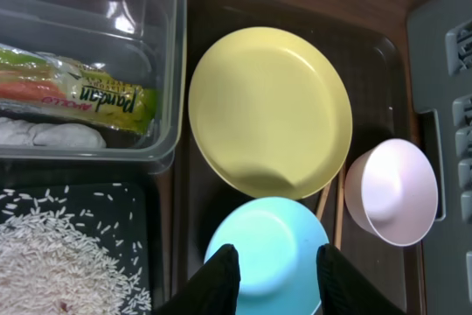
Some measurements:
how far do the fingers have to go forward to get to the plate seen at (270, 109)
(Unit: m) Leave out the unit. 0.233
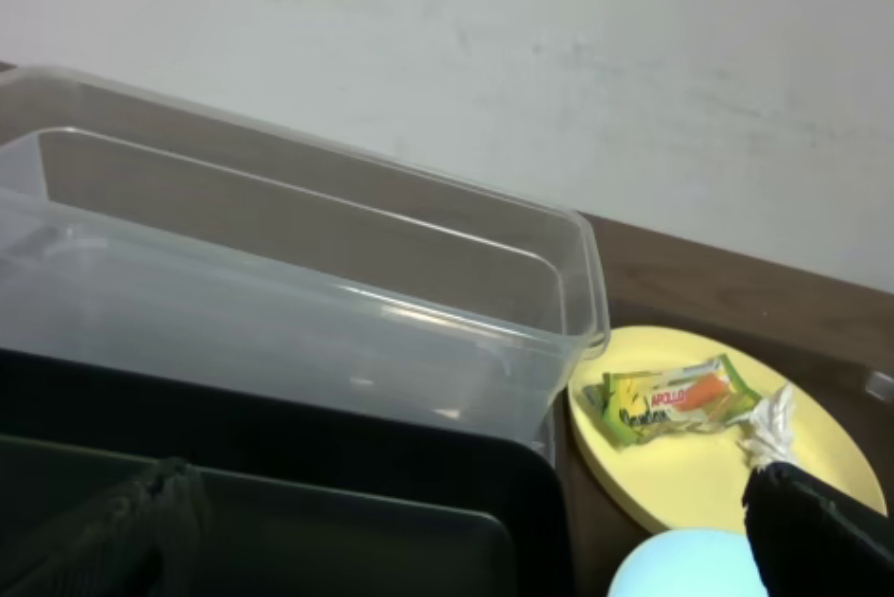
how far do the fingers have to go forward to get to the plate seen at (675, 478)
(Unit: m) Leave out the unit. 0.181
